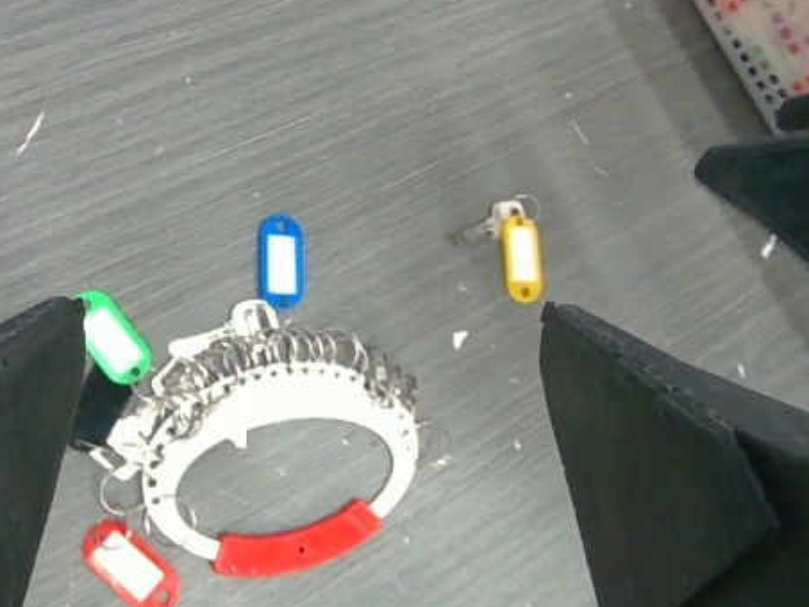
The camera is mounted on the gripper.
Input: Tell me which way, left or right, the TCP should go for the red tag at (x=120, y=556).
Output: Left.
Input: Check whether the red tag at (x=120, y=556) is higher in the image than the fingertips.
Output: No.
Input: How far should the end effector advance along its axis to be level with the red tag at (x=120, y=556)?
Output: Looks like 2.1 cm.
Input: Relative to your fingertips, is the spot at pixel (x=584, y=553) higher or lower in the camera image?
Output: In the camera image, the spot at pixel (x=584, y=553) appears lower than the fingertips.
